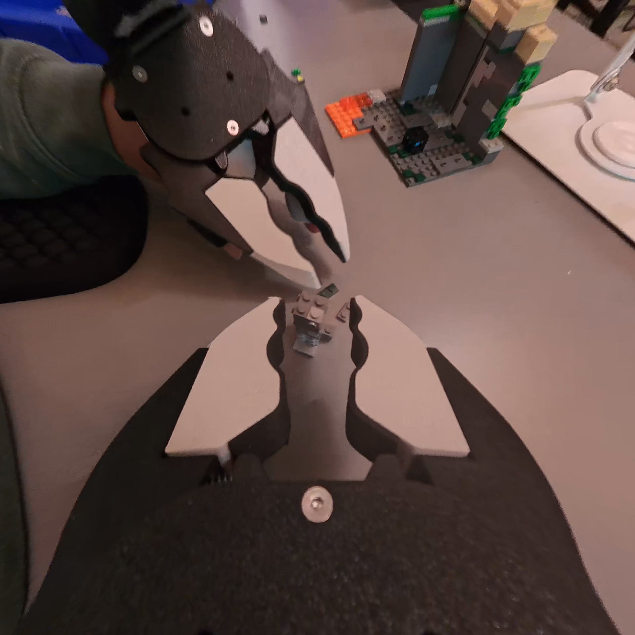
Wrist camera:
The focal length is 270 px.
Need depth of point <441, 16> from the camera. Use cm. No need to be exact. About 22 centimeters.
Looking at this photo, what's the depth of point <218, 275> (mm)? About 215 millimeters.
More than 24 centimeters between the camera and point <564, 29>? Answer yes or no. Yes.
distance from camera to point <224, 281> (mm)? About 214 millimeters.
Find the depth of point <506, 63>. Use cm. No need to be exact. About 21 centimeters.
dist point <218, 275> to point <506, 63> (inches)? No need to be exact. About 11 inches.
